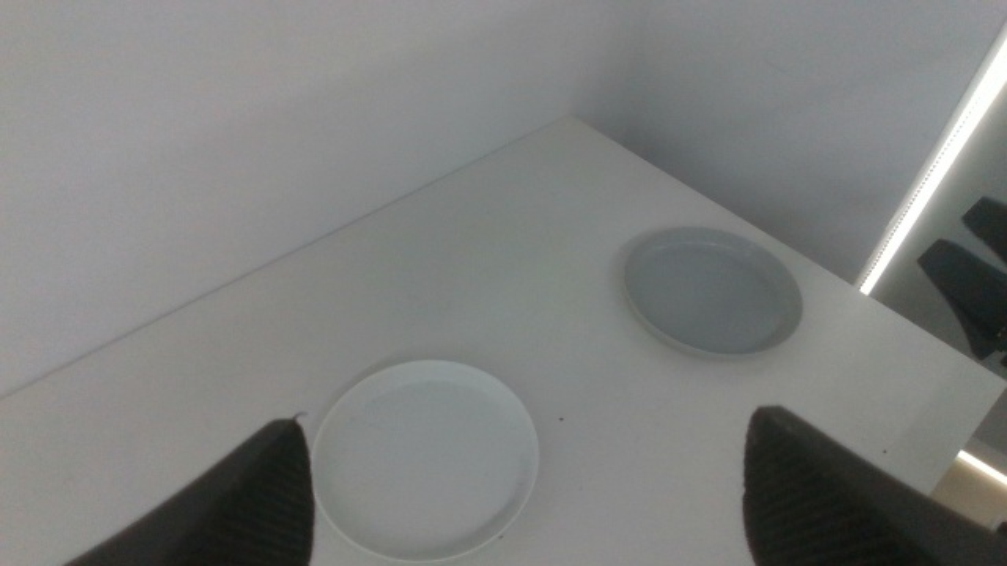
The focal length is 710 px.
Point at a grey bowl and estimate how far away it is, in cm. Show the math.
Pixel: (711, 291)
Edge pixels: (623, 269), (800, 314)
Apparent size = √((800 - 623)² + (314 - 269)²) = 183 px
True size ≈ 18.3 cm
Depth = focal length · true size / apparent size = 710 · 18.3 / 183 = 71.0 cm
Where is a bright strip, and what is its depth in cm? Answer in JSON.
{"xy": [933, 169], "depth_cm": 81.0}
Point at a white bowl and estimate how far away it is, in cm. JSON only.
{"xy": [425, 458], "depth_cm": 61.0}
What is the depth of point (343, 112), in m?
0.72
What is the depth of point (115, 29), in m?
0.52
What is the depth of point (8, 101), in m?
0.50
